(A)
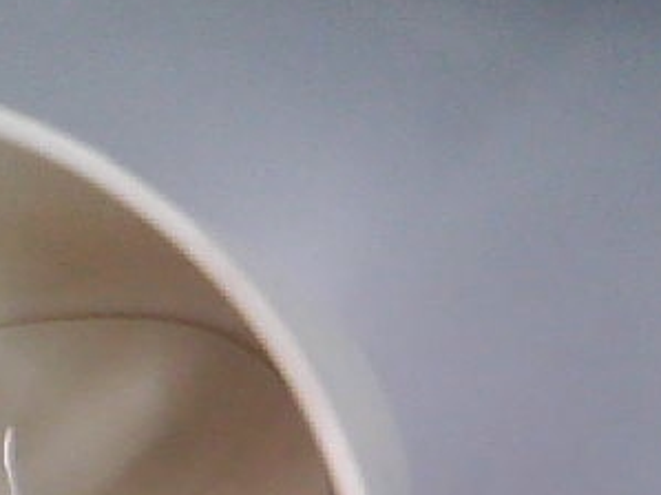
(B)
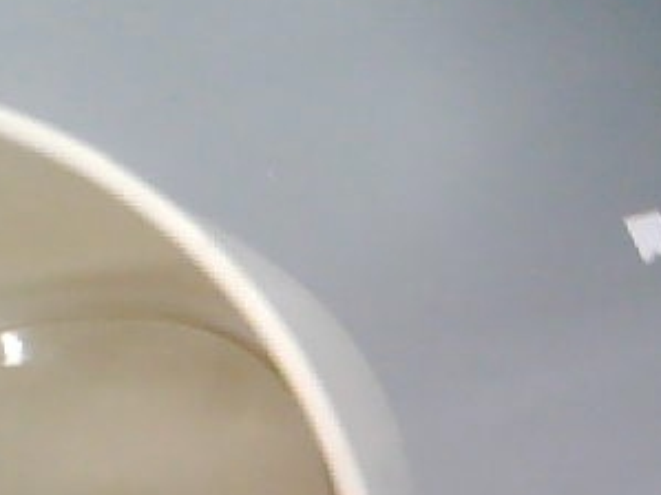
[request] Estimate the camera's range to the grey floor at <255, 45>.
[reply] Around 1.63 meters.
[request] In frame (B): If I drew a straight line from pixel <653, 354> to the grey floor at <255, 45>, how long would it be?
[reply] The distance is about 0.75 meters.
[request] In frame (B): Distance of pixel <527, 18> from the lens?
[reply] Roughly 1.61 meters from the viewpoint.
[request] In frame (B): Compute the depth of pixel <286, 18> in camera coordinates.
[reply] 1.66 meters or so.
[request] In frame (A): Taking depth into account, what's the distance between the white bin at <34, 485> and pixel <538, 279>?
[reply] They're about 1.13 meters apart.
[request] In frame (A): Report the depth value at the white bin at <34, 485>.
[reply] Looks like 0.21 meters.
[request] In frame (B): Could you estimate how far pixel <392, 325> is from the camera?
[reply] Around 1.28 meters.
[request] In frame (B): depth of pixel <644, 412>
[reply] It's roughly 1.17 meters from the lens.
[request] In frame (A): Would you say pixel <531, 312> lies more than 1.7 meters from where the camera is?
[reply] No.
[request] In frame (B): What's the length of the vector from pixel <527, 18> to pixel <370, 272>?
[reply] It comes to 0.51 meters.
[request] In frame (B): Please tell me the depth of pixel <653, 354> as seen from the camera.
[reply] Around 1.21 meters.
